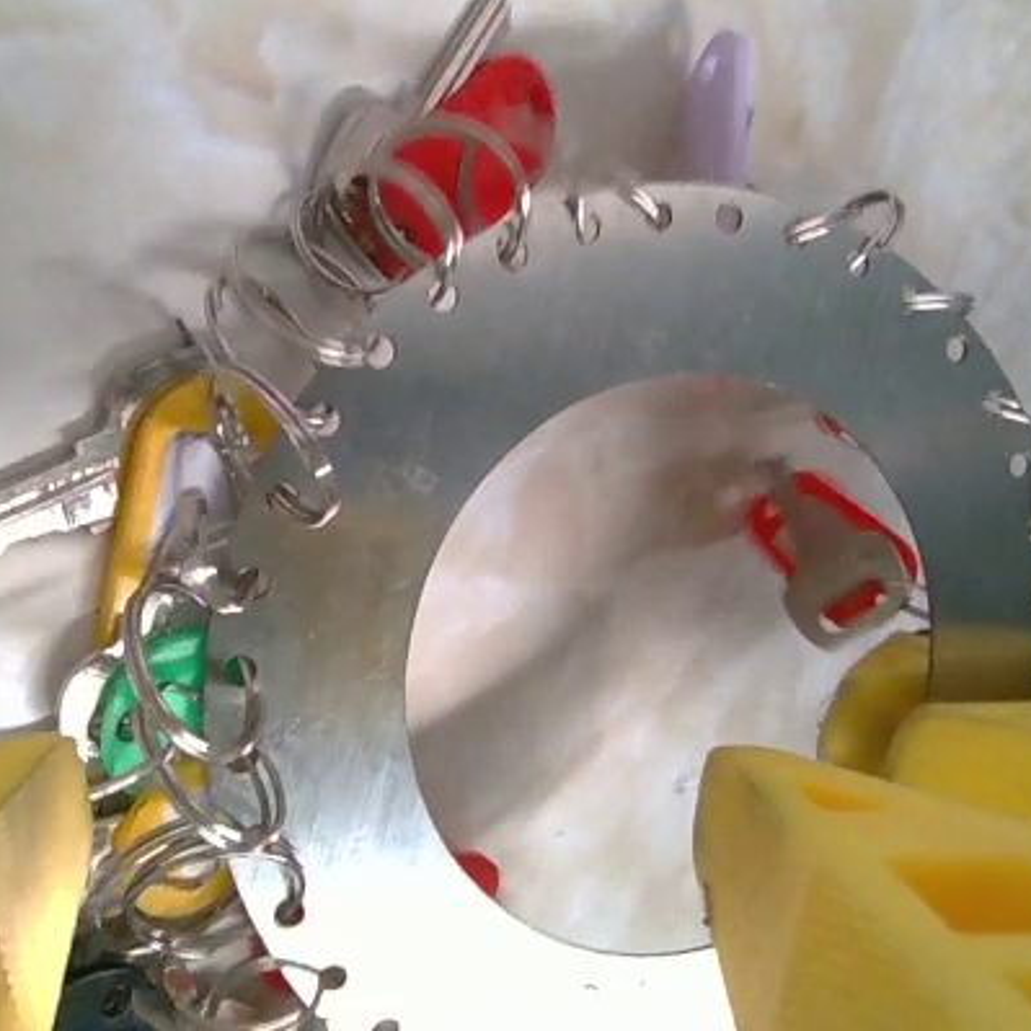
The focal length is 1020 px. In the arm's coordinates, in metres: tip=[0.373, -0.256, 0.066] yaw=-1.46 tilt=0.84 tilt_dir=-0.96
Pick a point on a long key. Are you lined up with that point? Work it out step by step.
Long key: pixel (60, 489)
Going straight down, the gripper lands at: (148, 674)
Gap right in the picture ≈ -0.007 m
Gap up in the picture ≈ 0.023 m
Picture right, in the arm's axes = (cos(yaw), sin(yaw)) = (cos(-1.46), sin(-1.46)) = (0.111, -0.994)
Picture up, in the arm's axes = (-sin(yaw), cos(yaw)) = (0.994, 0.111)
Move = gap right × picture right + gap up × picture up = -0.007 × (0.111, -0.994) + 0.023 × (0.994, 0.111) = (0.022, 0.010) m
Goal = tip + move = (0.373, -0.256) + (0.022, 0.010) = (0.395, -0.246) m
Length of the move = √(0.022² + 0.010²) = 0.024 m
Lined up (within 0.02 m)? 0.024 ≥ 0.02, so no
